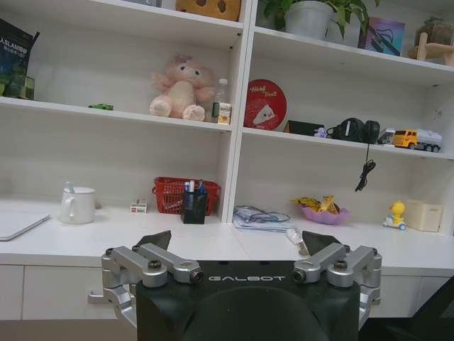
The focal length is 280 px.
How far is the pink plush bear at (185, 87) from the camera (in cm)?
102.4
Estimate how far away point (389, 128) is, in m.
1.15
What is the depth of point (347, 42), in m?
1.24
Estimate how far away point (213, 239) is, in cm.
80.9
